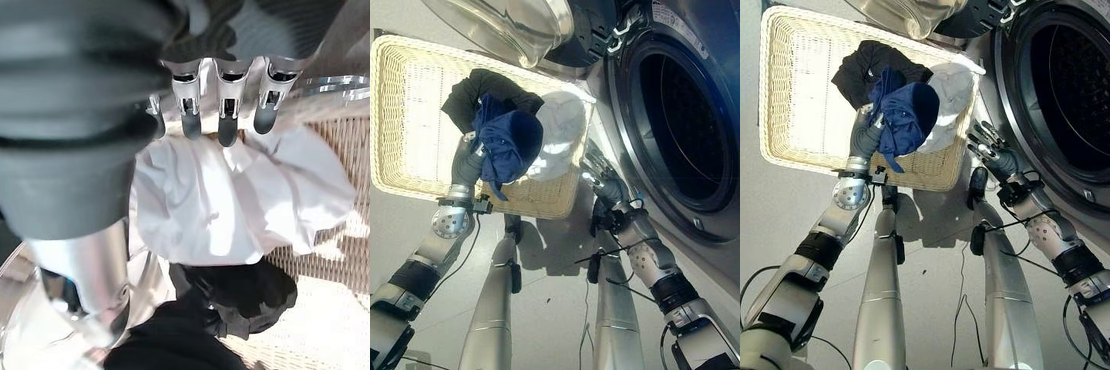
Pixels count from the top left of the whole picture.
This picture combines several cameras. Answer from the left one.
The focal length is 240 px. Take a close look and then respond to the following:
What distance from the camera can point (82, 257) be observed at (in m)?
0.07

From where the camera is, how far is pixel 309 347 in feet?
1.15

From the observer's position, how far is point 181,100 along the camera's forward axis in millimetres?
146

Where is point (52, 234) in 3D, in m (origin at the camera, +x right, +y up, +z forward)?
(-0.032, -0.012, 0.061)

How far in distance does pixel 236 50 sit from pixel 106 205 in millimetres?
61

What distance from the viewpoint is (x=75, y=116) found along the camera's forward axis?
49 millimetres

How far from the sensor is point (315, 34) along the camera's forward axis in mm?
73

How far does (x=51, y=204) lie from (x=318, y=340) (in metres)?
0.42

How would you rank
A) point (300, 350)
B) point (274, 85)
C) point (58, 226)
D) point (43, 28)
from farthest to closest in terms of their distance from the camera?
point (300, 350) > point (274, 85) > point (58, 226) > point (43, 28)

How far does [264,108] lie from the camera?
144mm

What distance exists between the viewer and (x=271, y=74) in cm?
11.9

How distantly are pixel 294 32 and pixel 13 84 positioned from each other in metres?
0.07

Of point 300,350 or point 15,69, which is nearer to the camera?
point 15,69

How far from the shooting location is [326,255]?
289 mm

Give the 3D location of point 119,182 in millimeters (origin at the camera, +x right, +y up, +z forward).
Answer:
(-17, 0, 63)

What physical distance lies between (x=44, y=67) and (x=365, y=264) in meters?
0.35

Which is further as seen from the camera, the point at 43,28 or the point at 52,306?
the point at 52,306
